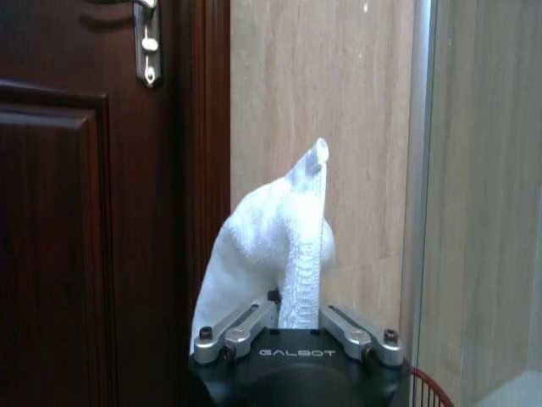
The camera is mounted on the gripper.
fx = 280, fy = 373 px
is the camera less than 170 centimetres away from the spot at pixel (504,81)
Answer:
yes
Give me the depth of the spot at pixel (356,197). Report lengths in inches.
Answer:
approximately 24.9 inches
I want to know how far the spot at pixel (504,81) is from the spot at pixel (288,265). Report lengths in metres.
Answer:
approximately 1.123 metres
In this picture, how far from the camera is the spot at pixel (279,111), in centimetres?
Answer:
approximately 52.9 centimetres
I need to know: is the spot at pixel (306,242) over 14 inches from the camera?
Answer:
no
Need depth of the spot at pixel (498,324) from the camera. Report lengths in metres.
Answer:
approximately 1.005 metres
